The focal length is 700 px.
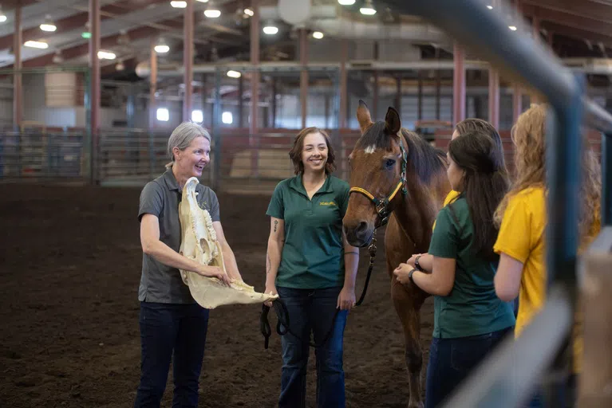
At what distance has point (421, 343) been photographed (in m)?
4.67

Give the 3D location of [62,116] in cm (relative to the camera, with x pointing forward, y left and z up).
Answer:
(2414, 836, 300)

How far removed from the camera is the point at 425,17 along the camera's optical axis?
0.51 metres

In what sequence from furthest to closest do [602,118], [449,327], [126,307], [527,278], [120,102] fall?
[120,102] > [126,307] > [449,327] > [527,278] > [602,118]

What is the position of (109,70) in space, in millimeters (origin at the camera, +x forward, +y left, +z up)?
(28109, 7849, 5345)

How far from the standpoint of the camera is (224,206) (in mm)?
11664

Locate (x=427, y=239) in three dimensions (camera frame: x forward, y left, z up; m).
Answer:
(3.29, -0.57, -0.17)

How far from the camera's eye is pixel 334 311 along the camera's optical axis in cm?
309

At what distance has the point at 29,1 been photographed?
66.2 feet

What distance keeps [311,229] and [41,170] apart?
1406cm

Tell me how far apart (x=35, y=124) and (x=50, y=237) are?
12606mm

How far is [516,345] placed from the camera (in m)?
0.62

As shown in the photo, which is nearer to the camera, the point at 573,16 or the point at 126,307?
the point at 126,307

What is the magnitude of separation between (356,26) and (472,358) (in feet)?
51.8

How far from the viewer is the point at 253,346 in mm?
4586

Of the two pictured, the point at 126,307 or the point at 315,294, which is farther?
the point at 126,307

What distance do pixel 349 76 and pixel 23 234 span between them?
1566cm

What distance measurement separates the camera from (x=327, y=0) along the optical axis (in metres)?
16.7

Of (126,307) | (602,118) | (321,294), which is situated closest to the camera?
(602,118)

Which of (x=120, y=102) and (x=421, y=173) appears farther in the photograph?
(x=120, y=102)

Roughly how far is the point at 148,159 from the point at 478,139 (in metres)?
14.8

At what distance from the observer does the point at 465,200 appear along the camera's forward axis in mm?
2205

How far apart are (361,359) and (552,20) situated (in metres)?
14.8
